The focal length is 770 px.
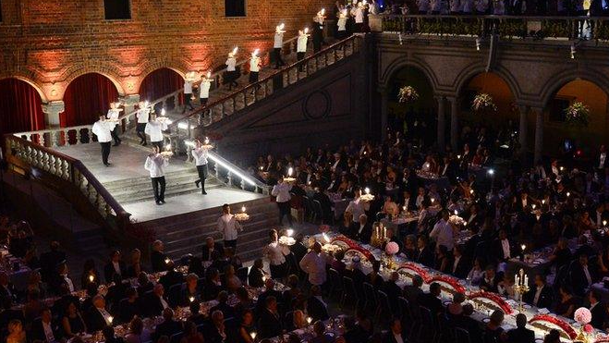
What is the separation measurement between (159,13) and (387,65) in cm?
847

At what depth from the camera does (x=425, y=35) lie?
27.0 meters

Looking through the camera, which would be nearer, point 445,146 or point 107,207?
point 107,207

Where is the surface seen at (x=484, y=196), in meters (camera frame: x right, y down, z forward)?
(4.65, 0.64, 19.76)

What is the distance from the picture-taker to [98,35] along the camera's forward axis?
2705 cm

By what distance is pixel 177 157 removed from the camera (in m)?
23.7

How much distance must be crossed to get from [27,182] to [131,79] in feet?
19.6

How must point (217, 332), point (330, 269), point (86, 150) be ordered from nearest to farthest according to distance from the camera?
point (217, 332) → point (330, 269) → point (86, 150)

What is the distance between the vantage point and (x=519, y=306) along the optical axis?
42.3 feet

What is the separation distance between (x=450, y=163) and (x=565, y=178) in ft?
11.7

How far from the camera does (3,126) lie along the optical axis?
2707 cm

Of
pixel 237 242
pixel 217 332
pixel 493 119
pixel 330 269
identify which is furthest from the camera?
pixel 493 119

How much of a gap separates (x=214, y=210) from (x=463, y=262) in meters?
7.45

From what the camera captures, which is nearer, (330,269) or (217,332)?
(217,332)

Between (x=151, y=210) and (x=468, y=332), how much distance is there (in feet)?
33.9

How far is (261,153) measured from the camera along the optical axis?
2644cm

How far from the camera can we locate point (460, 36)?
25.9 metres

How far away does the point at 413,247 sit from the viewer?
1641 cm

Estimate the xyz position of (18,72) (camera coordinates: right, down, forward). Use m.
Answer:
(-9.35, -3.25, 25.90)

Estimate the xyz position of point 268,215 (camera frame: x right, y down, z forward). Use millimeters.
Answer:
(-971, 1201, 21050)

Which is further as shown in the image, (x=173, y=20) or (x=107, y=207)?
(x=173, y=20)

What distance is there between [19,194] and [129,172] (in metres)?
3.98

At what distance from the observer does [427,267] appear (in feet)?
50.4
